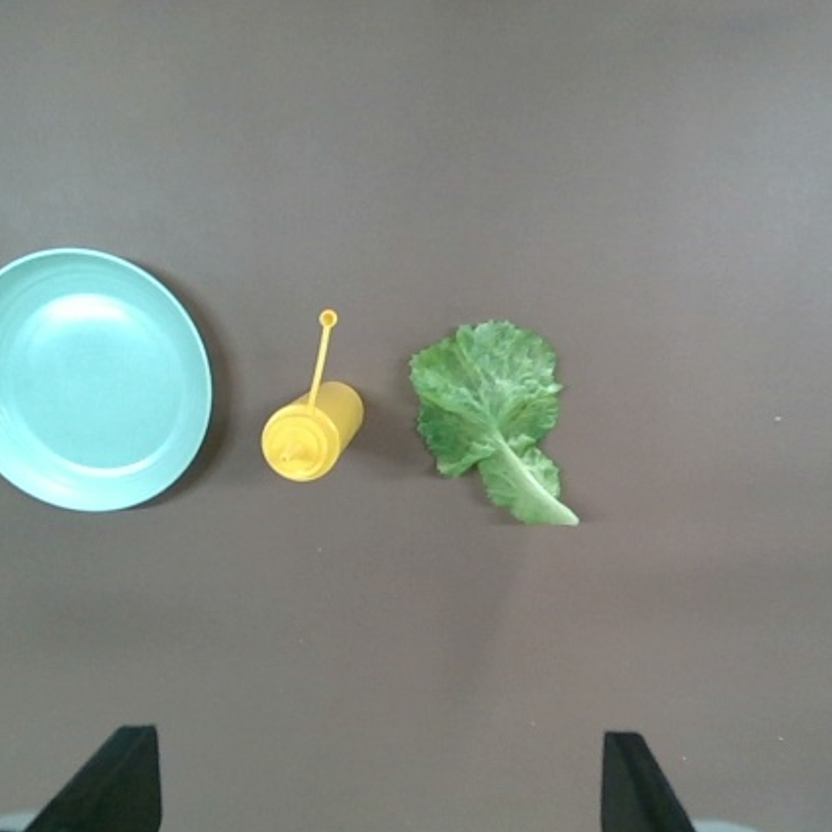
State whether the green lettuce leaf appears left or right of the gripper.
Right.
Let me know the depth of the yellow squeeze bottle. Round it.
45 cm.
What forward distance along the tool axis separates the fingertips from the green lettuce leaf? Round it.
42 cm.
